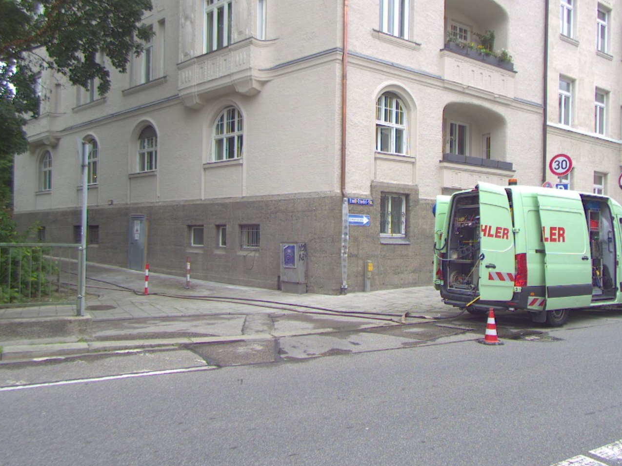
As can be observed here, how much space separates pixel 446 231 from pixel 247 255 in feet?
23.9

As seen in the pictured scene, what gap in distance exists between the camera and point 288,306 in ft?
36.1

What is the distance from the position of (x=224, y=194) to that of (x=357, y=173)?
15.9 feet

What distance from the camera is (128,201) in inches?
791

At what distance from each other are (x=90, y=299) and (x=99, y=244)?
32.1 ft

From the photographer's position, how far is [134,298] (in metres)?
12.6

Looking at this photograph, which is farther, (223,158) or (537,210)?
(223,158)

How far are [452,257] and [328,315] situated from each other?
2.91 meters

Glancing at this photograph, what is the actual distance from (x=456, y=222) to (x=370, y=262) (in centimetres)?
448

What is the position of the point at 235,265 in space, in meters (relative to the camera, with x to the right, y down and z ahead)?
(-2.52, 1.04, 15.89)

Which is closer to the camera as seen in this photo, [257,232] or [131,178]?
[257,232]

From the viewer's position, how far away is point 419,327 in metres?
15.3

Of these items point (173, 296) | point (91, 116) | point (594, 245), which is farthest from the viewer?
point (91, 116)

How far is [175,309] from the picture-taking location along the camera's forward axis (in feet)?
34.2

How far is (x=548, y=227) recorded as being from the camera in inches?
356

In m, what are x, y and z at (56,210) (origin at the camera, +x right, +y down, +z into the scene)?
(-13.08, -1.12, 24.28)

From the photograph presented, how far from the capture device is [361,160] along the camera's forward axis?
1424 centimetres

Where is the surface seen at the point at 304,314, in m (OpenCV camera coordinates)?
(-0.14, 1.60, 9.79)

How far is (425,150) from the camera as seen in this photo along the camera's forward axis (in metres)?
15.7

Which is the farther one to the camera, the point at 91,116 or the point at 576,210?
the point at 91,116

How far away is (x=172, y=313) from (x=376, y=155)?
7700mm

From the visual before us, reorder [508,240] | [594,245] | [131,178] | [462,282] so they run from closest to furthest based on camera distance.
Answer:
1. [508,240]
2. [462,282]
3. [594,245]
4. [131,178]

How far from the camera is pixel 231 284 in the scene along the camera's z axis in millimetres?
14982
